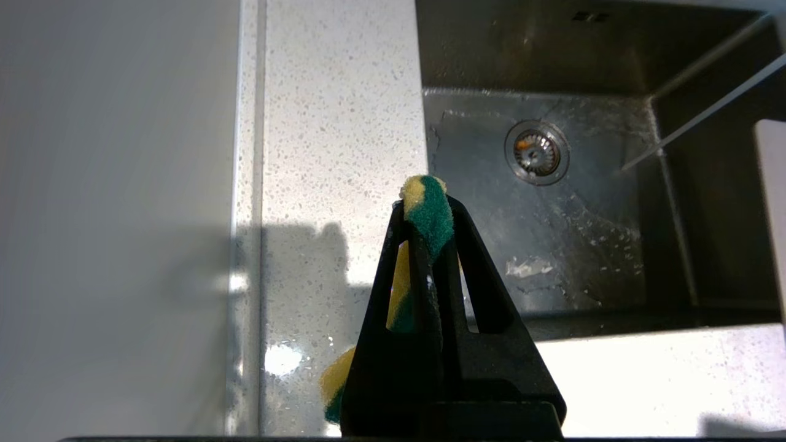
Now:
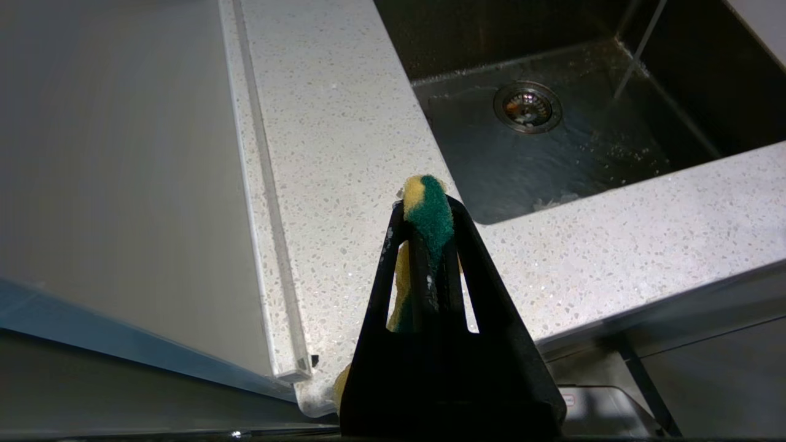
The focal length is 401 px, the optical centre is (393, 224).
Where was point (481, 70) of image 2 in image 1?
[506, 95]
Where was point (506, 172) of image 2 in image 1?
[493, 219]
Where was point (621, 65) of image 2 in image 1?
[641, 132]
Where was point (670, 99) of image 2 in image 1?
[670, 189]
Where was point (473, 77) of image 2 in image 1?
[495, 101]
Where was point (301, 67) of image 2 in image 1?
[317, 99]
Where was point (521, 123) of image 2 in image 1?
[525, 168]
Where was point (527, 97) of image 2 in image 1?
[540, 139]
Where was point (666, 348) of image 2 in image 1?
hidden
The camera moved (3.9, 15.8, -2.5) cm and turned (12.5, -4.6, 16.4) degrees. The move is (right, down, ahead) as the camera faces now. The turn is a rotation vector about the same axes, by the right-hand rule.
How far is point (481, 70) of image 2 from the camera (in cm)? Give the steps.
Match in image 1: (506, 95)
Lens distortion: small
Corrected for the turn = (506, 95) rotated by (-12.5, 4.6, -16.4) degrees = (506, 154)
Disparity in y = 154 - 70 = 84 px
Pixels from centre = 154 - 224 = -70 px
Depth = (focal length × move down - pixels from centre × move ahead) / disparity = (401 × 15.8 - (-70) × (-2.5)) / 84 = (6335.8 - 175) / 84 = 6160.8 / 84 = 73.3 cm
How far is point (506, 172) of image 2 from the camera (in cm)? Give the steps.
Match in image 1: (493, 219)
Lens distortion: small
Corrected for the turn = (493, 219) rotated by (-12.5, 4.6, -16.4) degrees = (536, 273)
Disparity in y = 273 - 172 = 101 px
Pixels from centre = 273 - 224 = 49 px
Depth = (focal length × move down - pixels from centre × move ahead) / disparity = (401 × 15.8 - 49 × (-2.5)) / 101 = (6335.8 - (-122.5)) / 101 = 6458.3 / 101 = 63.9 cm
